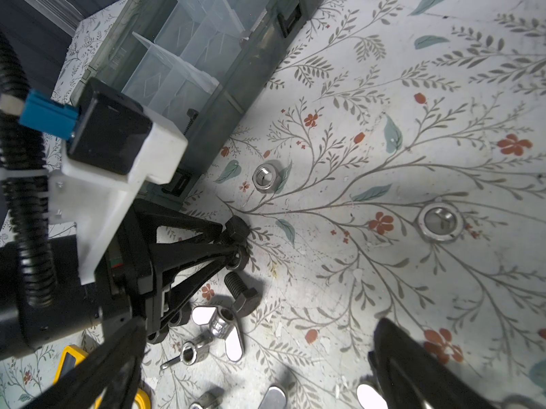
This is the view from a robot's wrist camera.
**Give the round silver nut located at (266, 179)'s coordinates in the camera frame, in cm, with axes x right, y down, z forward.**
(0.6, -1.8, 22.1)

